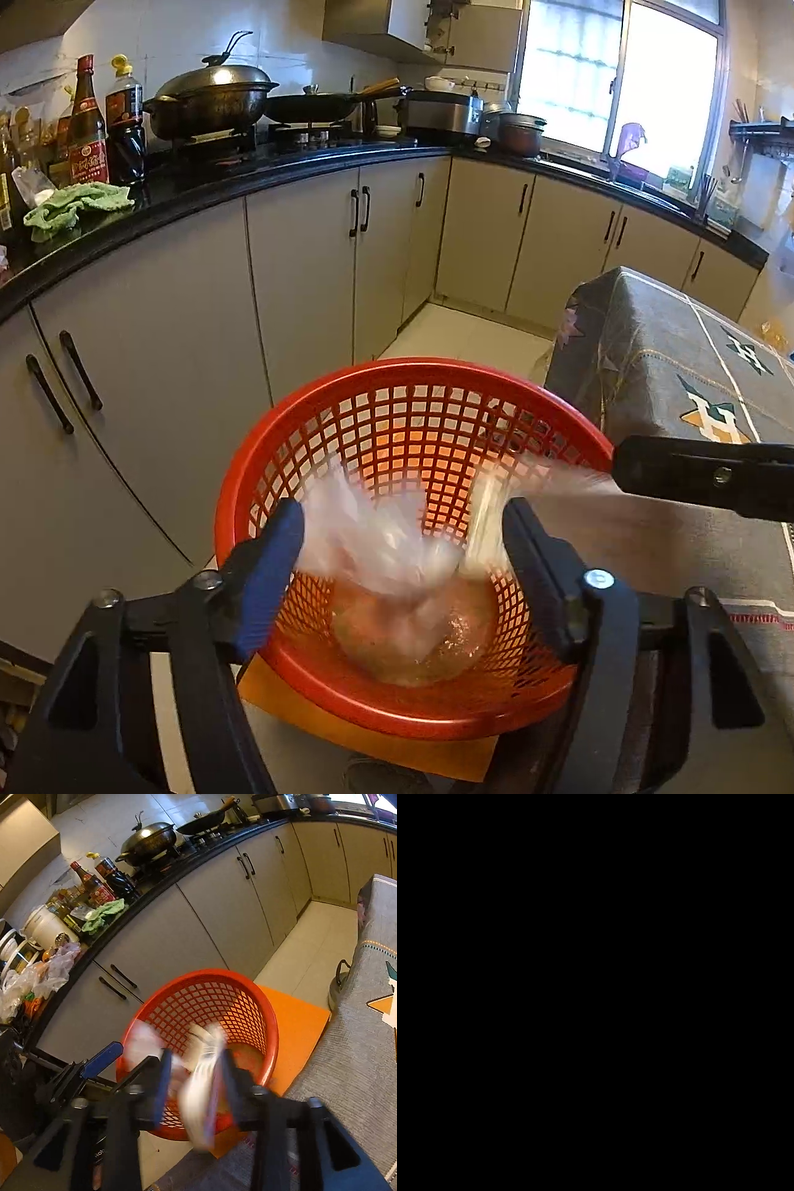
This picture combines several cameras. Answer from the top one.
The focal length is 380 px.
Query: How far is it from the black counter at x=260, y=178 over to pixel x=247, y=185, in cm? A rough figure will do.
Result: 3 cm
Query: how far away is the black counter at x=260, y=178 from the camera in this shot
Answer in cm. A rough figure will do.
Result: 54 cm
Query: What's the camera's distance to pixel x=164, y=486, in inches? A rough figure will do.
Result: 23 in
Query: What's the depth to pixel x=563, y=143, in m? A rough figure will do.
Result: 1.52 m
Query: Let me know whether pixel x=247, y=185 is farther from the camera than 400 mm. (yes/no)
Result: Yes
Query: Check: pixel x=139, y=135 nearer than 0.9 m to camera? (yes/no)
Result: Yes
